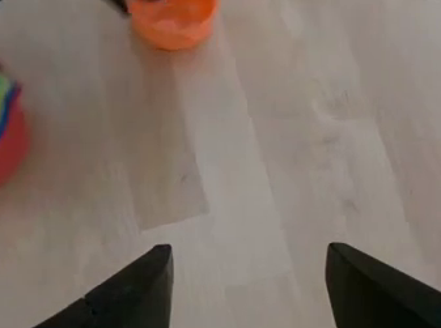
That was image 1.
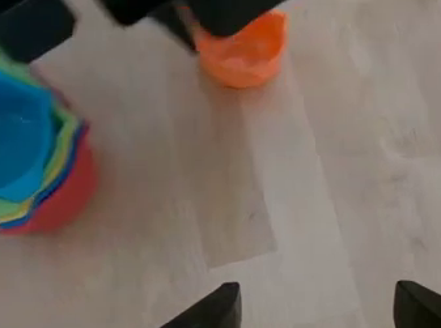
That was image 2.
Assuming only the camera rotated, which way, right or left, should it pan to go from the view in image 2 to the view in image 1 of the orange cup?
right
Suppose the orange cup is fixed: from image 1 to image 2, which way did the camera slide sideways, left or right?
left
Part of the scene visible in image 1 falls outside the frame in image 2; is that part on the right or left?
right
